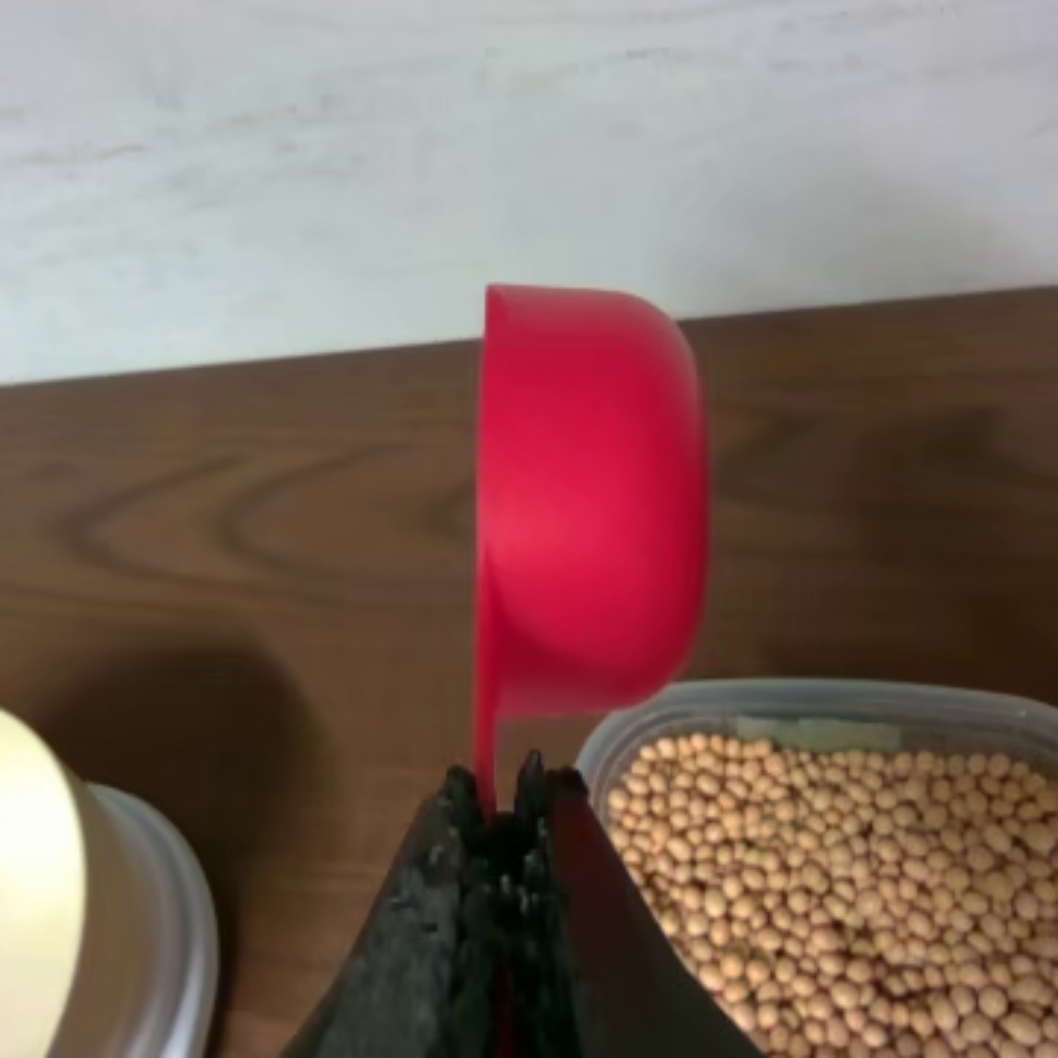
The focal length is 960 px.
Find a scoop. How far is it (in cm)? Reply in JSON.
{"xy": [592, 424], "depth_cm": 9.5}
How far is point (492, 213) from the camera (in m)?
0.42
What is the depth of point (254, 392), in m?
0.51
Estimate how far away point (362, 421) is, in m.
0.48
